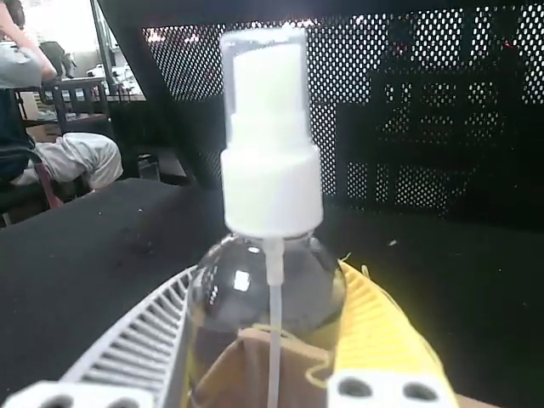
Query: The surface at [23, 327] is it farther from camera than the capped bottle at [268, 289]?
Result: Yes.
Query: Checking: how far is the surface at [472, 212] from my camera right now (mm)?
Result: Roughly 328 millimeters.
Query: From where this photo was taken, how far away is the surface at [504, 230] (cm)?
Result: Roughly 33.4 centimeters.
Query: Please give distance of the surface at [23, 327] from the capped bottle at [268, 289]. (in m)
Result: Roughly 0.231 meters.
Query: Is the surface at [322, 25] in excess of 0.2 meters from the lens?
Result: Yes.
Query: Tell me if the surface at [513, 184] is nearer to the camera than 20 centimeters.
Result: No.
